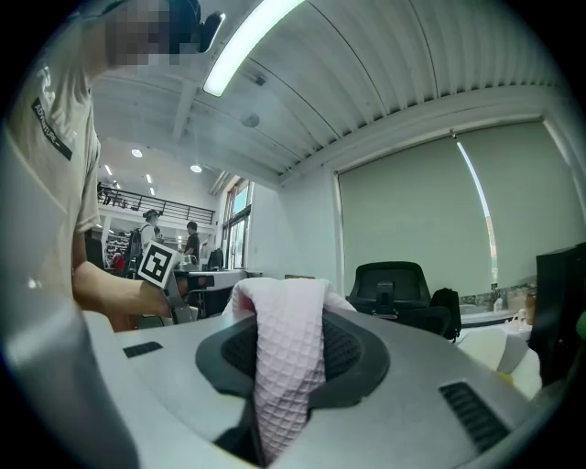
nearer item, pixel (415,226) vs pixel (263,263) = pixel (415,226)
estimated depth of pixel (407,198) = 4 feet
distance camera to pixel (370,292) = 2 feet
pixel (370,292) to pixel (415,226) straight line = 4 feet
